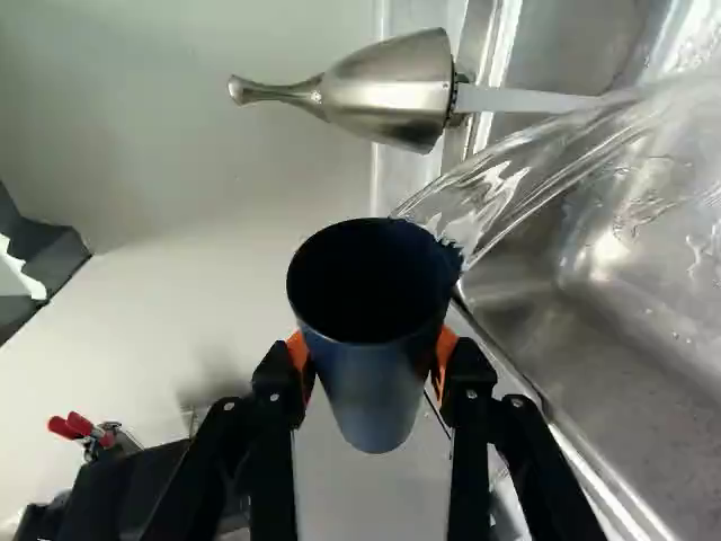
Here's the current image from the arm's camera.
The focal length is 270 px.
Prompt: Pick the farther one: point <259, 326> or point <108, 221>. Return JSON.
Response: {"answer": "point <259, 326>"}

Prompt: Using depth, how far is point <259, 477> from point <561, 422>? (in cm) A rough figure will do. Return JSON.
Response: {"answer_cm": 32}

Prompt: Determine whether point <561, 422> is positioned farther from the camera than point <402, 52>. Return JSON.
Response: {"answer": true}

Prompt: I want to know how far point <402, 52> is from point <108, 221>. (in cm) A rough figure will do. Return JSON.
Response: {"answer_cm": 46}

